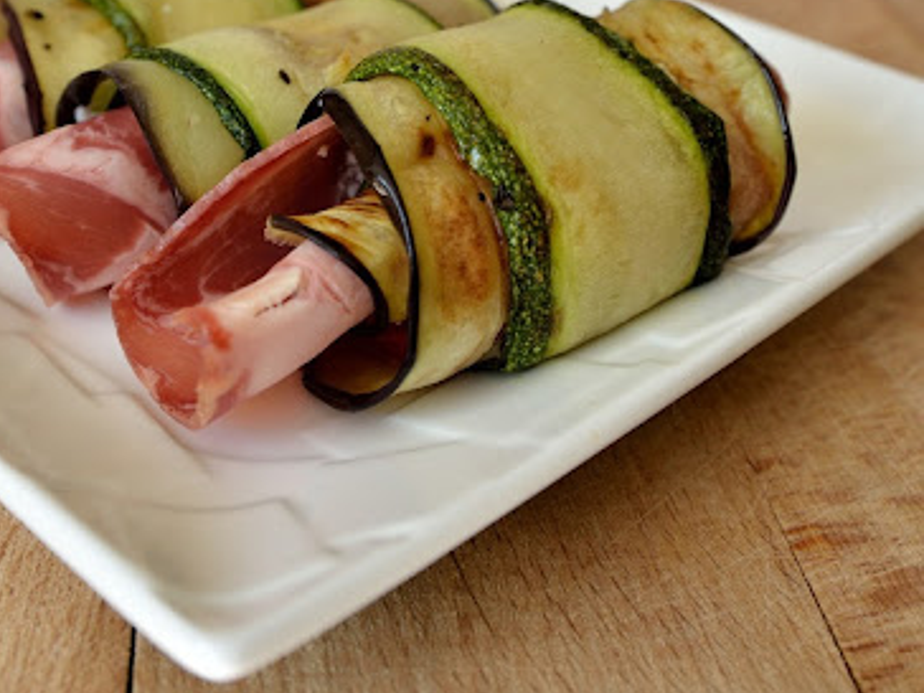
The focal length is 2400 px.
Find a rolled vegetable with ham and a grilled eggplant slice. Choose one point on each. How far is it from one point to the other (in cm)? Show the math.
Rolled vegetable with ham: pixel (463, 214), depth ≈ 30.9 cm
Grilled eggplant slice: pixel (727, 97), depth ≈ 34.0 cm
Difference across the image ≈ 4.1 cm
Depth difference = 34.0 - 30.9 = 3.1 cm
Total distance = √(difference across the image² + depth difference²) = √(4.1² + 3.1²) = 5.1 cm
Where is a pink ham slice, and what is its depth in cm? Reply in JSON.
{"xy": [239, 285], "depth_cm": 32.0}
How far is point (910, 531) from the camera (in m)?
0.313
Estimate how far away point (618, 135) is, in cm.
32.1
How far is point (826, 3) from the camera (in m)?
0.491
